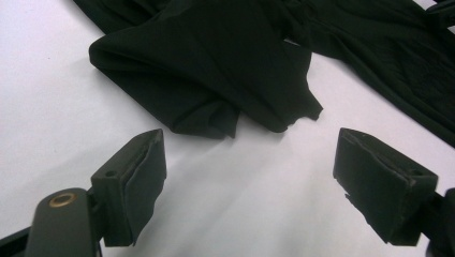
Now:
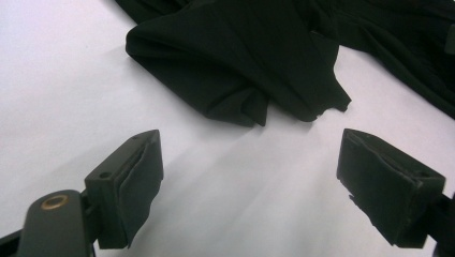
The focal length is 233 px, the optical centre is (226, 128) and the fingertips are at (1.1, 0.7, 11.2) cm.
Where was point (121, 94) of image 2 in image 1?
[87, 108]
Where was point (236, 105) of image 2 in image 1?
[204, 118]
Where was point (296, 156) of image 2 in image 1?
[268, 167]
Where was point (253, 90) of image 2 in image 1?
[222, 103]
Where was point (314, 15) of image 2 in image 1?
[287, 23]
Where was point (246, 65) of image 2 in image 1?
[214, 78]
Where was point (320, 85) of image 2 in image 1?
[292, 94]
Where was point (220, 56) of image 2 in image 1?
[188, 68]
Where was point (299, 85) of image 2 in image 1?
[270, 95]
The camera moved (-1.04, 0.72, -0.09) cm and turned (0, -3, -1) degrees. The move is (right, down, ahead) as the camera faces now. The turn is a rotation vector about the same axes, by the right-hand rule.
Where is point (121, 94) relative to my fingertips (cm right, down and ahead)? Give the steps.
Match in image 1: (87, 108)
Lens distortion: small
Without the rotation = (87, 108) rotated by (0, 3, 1) degrees = (103, 106)
Shift in x = 103 - 121 = -18 px
Pixels from centre = 103 - 226 = -123 px
Depth = (focal length * move right - pixels from centre * move ahead) / shift = (233 * (-1.04) - (-123) * (-0.09)) / (-18) = (-242.32 - 11.07) / (-18) = -253.39 / (-18) = 14.1 cm
Right of the camera = (x - centre x) * depth / focal length = (121 - 226) * 14.1 / 233 = -6.4 cm
Down from the camera = (y - centre y) * depth / focal length = (94 - 128) * 14.1 / 233 = -2.1 cm
Offset = (right, down, depth) - fingertips = (-6.4, -2.1, 14.1) - (1.1, 0.7, 11.2) = (-7.5, -2.8, 2.9) cm
If I closed now, would that point be between the fingertips? no
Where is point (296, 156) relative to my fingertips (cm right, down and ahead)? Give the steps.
Match in image 1: (268, 167)
Lens distortion: small
Without the rotation = (268, 167) rotated by (0, 3, 1) degrees = (280, 168)
Shift in x = 280 - 296 = -16 px
Pixels from centre = 280 - 226 = 54 px
Depth = (focal length * move right - pixels from centre * move ahead) / shift = (233 * (-1.04) - 54 * (-0.09)) / (-16) = (-242.32 - (-4.86)) / (-16) = -237.46 / (-16) = 14.8 cm
Right of the camera = (x - centre x) * depth / focal length = (296 - 226) * 14.8 / 233 = 4.4 cm
Down from the camera = (y - centre y) * depth / focal length = (156 - 128) * 14.8 / 233 = 1.8 cm
Offset = (right, down, depth) - fingertips = (4.4, 1.8, 14.8) - (1.1, 0.7, 11.2) = (3.3, 1.1, 3.6) cm
If I closed now, would that point be between the fingertips? no
